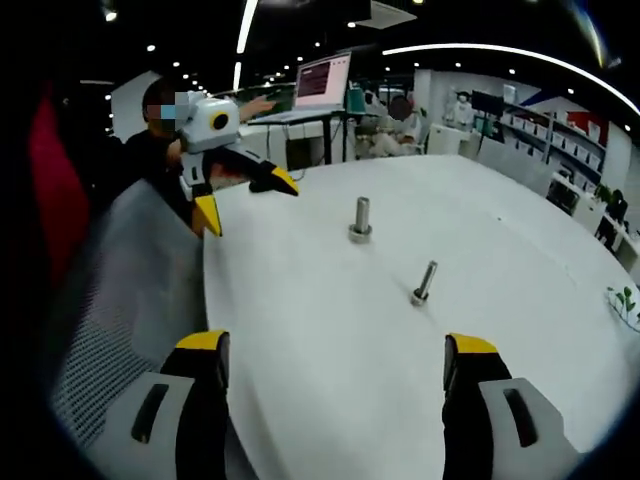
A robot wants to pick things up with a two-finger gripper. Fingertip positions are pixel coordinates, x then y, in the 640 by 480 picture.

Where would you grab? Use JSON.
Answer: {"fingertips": [[351, 222], [373, 214]]}

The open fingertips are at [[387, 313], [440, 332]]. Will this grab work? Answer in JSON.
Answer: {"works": false, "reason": "misses"}

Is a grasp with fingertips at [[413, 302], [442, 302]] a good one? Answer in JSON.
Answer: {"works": false, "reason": "misses"}

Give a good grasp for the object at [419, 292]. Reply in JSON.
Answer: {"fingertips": [[402, 277], [448, 292]]}

